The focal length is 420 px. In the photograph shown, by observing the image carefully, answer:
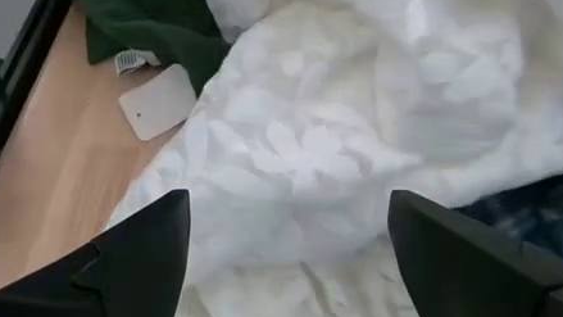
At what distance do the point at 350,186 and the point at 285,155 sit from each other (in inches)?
0.98

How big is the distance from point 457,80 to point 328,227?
0.221 ft

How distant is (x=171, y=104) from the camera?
26.6 centimetres

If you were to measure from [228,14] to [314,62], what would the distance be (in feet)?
0.187

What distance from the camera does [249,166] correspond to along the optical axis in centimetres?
14.3

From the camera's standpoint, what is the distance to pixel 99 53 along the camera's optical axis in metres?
0.299

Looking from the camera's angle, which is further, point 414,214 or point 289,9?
point 289,9

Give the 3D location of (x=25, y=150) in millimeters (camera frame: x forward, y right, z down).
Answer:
(275, -181, -5)

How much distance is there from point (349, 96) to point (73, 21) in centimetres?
28.4

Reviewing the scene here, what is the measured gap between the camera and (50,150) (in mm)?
276

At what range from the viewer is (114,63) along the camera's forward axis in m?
0.302

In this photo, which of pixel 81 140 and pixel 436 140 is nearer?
pixel 436 140

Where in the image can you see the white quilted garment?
(382, 105)

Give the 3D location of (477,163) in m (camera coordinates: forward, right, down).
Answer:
(0.157, 0.072, 0.002)

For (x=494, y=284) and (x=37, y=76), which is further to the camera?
(x=37, y=76)

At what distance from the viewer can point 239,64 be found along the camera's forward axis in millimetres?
162

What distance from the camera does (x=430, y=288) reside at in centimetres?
8.9

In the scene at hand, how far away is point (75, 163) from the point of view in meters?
0.271
